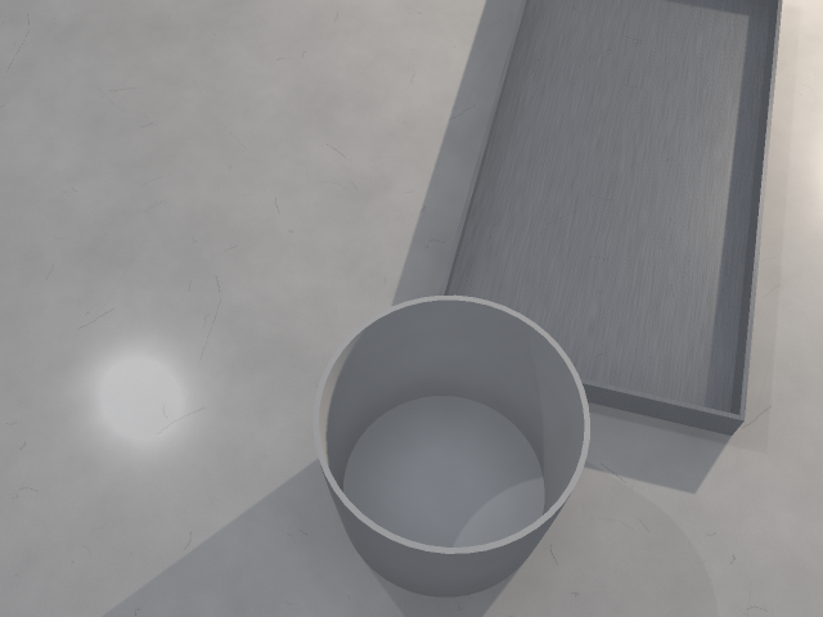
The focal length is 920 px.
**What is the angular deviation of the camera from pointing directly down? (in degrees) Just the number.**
29

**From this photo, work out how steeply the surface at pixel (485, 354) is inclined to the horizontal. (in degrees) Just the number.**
88

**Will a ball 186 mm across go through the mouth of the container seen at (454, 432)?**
No.

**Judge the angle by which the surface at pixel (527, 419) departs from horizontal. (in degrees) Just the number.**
87

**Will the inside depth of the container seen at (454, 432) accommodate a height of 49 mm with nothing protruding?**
Yes.

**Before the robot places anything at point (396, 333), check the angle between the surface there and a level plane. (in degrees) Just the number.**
88

